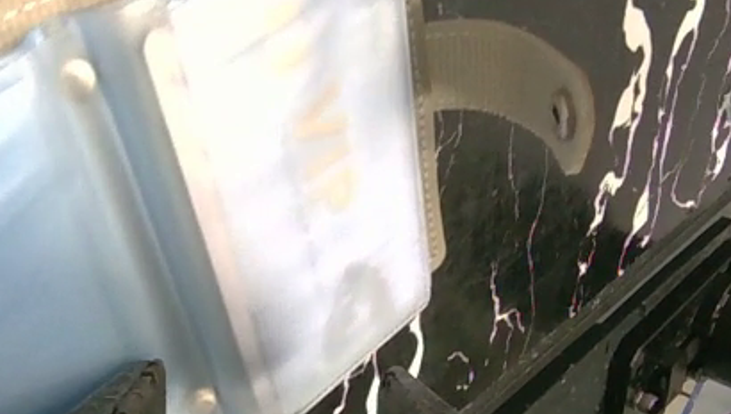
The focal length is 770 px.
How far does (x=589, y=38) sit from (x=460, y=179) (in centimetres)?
6.8

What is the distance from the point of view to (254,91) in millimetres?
132

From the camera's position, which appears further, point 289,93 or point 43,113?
point 289,93

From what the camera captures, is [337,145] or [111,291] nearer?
[111,291]

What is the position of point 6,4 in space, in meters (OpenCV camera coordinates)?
(-0.051, -0.029, 0.107)

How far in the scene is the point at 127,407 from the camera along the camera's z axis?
112 millimetres

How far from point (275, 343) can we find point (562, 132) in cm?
6.9

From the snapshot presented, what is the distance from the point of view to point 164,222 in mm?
129

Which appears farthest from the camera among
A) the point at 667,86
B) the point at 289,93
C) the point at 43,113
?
the point at 667,86

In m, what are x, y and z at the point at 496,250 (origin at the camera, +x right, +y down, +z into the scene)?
(0.040, 0.014, 0.244)

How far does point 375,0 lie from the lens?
14.8 cm

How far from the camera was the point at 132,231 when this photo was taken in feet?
0.415

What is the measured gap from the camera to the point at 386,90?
6.23 inches

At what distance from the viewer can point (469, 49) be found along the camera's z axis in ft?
0.558

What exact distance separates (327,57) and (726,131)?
29.2 centimetres

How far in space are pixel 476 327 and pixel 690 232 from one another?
0.621 feet

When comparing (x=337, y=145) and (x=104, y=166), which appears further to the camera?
(x=337, y=145)

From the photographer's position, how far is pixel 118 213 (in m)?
0.123

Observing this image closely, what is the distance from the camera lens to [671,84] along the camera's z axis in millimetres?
309

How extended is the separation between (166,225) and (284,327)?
0.126ft

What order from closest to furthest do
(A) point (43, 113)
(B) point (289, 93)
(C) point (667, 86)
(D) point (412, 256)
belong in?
1. (A) point (43, 113)
2. (B) point (289, 93)
3. (D) point (412, 256)
4. (C) point (667, 86)

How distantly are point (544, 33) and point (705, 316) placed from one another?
9.83 inches

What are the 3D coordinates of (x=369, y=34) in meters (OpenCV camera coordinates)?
(0.000, -0.032, 0.150)
